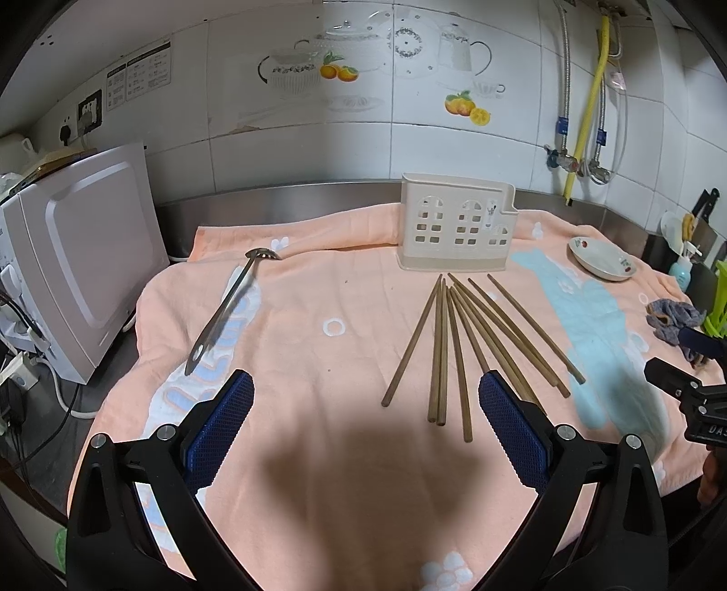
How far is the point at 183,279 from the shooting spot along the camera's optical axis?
1.068 ft

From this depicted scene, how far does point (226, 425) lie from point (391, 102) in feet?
1.646

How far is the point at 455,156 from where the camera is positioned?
46.9 cm

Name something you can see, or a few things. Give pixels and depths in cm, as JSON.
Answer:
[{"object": "metal ladle", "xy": [211, 324], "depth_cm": 29.9}]

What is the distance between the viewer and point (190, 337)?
0.283 meters

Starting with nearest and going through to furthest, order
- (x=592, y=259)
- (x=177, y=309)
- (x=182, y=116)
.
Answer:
(x=177, y=309)
(x=182, y=116)
(x=592, y=259)

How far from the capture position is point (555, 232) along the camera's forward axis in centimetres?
53.5

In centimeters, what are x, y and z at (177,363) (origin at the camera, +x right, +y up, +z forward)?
(-20.7, -7.7, 25.0)

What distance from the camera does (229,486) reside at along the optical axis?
0.516 feet

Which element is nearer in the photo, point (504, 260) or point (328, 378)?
point (328, 378)

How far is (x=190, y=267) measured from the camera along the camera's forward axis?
0.344 meters

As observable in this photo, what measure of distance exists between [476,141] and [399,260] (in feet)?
0.947

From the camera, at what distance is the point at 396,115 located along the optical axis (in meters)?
0.415

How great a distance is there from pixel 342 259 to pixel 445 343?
0.731 ft

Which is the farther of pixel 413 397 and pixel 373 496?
pixel 413 397

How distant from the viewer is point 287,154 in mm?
431

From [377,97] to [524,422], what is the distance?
496 mm

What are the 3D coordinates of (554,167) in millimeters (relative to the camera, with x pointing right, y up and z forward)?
(431, 288, 485)
